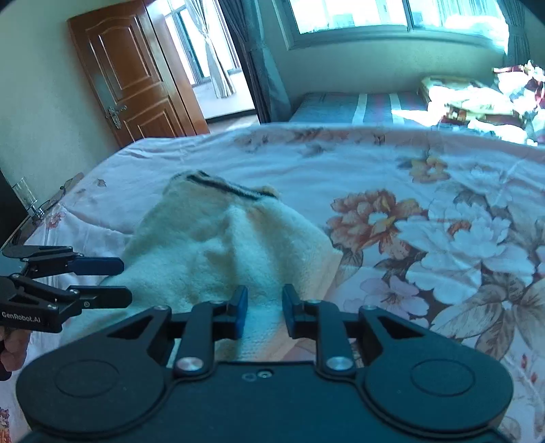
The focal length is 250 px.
(1) is the camera less than 2000 mm away from point (213, 22)
Solution: no
(2) is the camera less than 46 mm away from point (204, 327)
Solution: no
(3) is the camera less than 1000 mm away from point (190, 42)
Solution: no
(4) is the camera less than 100 mm away from point (166, 213)
Solution: no
(5) is the camera less than 180 mm away from point (420, 196)
Solution: no
